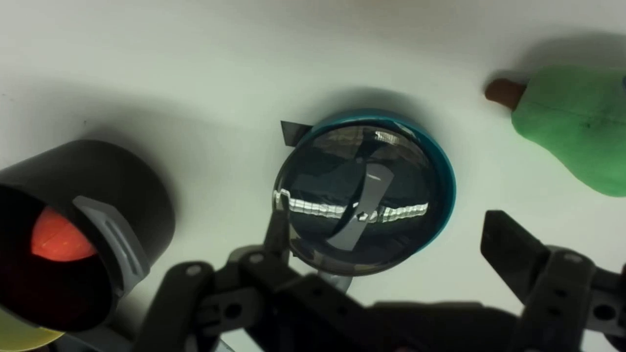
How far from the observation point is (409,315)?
0.302ft

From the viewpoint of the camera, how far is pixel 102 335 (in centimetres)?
33.8

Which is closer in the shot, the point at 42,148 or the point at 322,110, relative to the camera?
the point at 322,110

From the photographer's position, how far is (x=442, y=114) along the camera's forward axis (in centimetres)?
23.4

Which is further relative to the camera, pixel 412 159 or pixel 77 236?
pixel 77 236

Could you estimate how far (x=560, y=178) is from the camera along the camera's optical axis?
0.246 metres

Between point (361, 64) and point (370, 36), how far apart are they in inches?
0.69

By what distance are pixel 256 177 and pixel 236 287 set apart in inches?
6.53

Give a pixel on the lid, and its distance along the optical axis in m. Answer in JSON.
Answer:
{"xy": [358, 200], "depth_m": 0.235}

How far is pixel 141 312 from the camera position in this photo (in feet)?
1.187

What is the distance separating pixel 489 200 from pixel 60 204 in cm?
27.2

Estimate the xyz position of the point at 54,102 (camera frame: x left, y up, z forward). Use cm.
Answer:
(18.9, 5.4, 26.2)

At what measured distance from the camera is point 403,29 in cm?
21.2

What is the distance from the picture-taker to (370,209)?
9.33 inches

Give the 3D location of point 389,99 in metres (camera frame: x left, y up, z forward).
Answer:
(-0.049, 0.050, 0.234)

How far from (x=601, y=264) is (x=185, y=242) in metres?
0.335

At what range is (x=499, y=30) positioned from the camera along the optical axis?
207 mm
